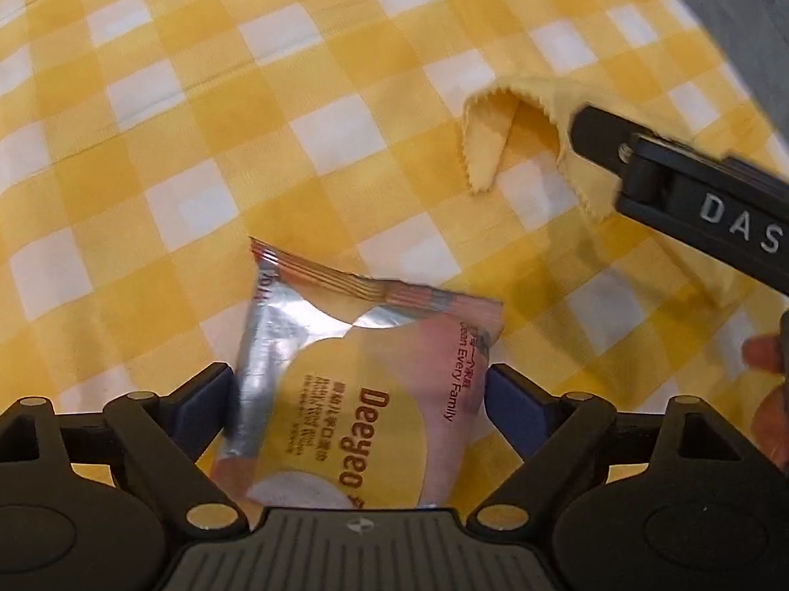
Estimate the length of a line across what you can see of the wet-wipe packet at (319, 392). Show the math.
Real size ≈ 6.4 cm
Endpoints: (236, 372), (470, 431)
Size in the image = √((470 - 236)² + (431 - 372)²) = 241 px
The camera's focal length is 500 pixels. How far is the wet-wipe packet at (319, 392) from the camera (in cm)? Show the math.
Depth = focal length × real size / size in the image = 500 × 6.4 / 241 = 13.3 cm
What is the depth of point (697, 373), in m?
0.17
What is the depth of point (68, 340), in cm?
15.4
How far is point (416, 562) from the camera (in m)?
0.05
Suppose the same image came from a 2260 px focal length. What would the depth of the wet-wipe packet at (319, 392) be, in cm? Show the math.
Depth = focal length × real size / size in the image = 2260 × 6.4 / 241 = 60.0 cm
